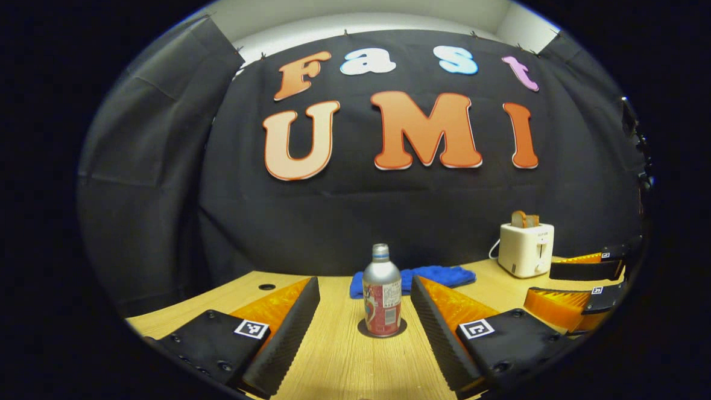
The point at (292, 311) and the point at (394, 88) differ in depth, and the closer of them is the point at (292, 311).
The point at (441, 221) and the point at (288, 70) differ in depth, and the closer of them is the point at (441, 221).
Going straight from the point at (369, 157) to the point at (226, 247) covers 67.9 cm.
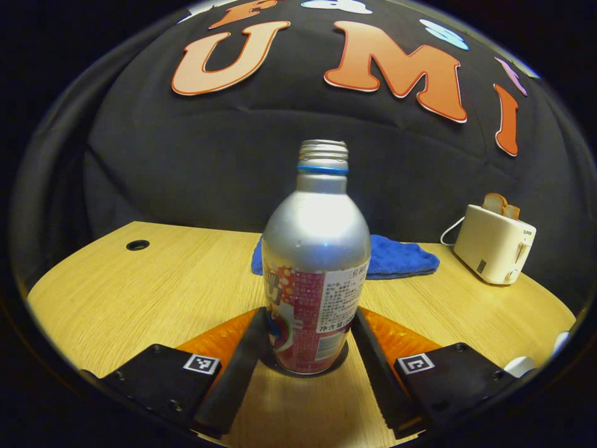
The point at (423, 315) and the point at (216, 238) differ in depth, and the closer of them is the point at (423, 315).
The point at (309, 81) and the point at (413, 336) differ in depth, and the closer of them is the point at (413, 336).
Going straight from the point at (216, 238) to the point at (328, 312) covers 36.5 cm.
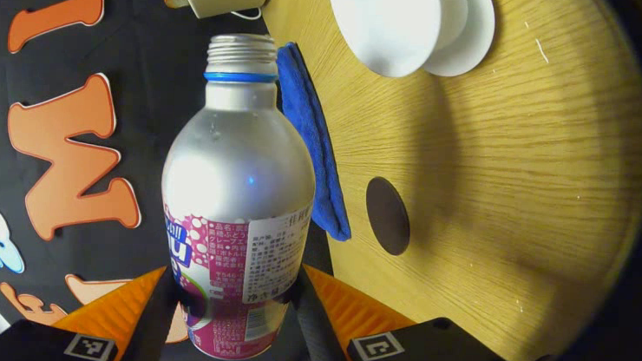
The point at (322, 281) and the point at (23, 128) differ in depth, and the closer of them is the point at (322, 281).
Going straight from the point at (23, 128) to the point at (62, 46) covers 25.8 cm.
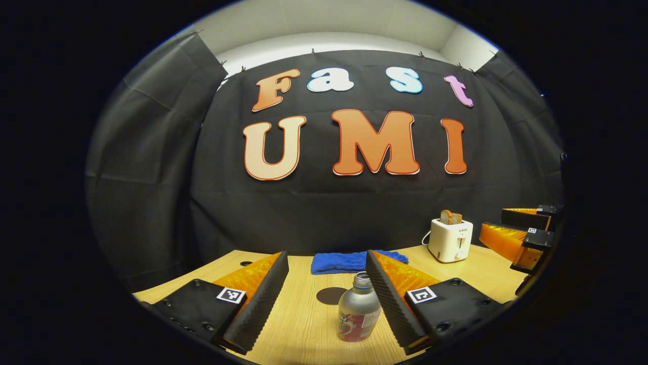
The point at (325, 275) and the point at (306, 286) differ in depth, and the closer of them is the point at (306, 286).
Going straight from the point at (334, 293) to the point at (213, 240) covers 67.5 cm.
